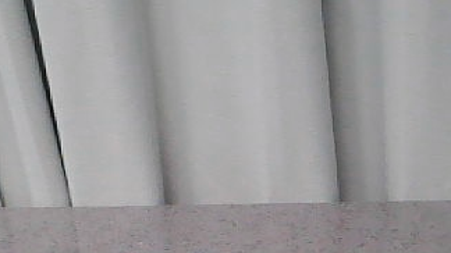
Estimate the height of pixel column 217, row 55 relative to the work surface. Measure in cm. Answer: 13.9 cm.
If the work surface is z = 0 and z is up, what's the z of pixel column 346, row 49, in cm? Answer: 13.6 cm.
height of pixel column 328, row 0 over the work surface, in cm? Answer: 17.8 cm.
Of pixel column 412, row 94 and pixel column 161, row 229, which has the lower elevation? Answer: Pixel column 161, row 229.
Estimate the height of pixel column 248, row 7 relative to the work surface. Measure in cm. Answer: 17.9 cm.
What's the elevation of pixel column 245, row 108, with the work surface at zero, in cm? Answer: 9.0 cm.
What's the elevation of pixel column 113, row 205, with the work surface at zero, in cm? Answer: 0.0 cm.
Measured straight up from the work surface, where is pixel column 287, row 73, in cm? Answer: 12.2 cm.
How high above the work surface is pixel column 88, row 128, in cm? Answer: 7.9 cm.
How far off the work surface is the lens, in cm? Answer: 22.8 cm.
